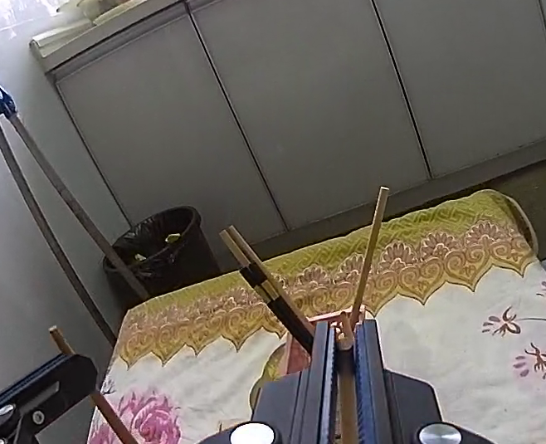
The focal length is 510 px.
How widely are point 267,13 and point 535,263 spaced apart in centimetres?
83.6

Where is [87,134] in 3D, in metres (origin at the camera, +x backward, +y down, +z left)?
(-1.261, -0.222, 0.488)

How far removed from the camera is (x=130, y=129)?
1.25m

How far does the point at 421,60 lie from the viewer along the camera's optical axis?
1.14m

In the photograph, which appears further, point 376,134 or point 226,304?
point 376,134

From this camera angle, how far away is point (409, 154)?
125.5 cm

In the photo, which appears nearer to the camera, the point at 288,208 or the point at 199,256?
the point at 199,256

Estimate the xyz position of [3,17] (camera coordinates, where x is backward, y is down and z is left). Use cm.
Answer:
(-104.4, -47.9, 66.7)

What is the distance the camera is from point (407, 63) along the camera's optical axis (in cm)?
114.2

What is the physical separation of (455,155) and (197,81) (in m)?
0.67

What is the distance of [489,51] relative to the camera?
1113 millimetres

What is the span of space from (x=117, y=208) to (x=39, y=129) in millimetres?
331

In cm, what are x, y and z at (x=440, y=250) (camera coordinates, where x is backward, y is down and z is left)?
(-63.6, 3.7, -21.5)

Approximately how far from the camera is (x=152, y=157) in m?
1.28

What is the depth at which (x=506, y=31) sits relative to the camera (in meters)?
1.08

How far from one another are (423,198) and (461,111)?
257 millimetres

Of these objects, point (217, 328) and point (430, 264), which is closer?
point (430, 264)

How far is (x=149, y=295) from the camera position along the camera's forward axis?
1070 millimetres

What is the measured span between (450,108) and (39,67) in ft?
3.41

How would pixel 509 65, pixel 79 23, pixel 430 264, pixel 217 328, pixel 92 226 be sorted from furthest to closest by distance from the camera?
pixel 79 23 → pixel 509 65 → pixel 92 226 → pixel 217 328 → pixel 430 264

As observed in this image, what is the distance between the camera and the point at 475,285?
55.8 centimetres

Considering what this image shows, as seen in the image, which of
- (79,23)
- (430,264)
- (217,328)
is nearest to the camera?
(430,264)

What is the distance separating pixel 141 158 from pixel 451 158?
801 millimetres
